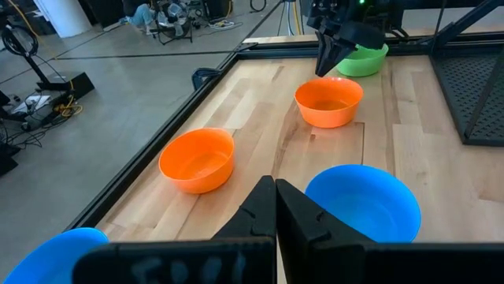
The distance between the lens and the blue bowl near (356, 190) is 327 mm.
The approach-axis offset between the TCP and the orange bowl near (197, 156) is 318 mm.
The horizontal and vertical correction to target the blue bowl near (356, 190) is 120 mm right and 112 mm down.
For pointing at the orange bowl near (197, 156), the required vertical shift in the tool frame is down.
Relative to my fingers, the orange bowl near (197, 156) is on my left.
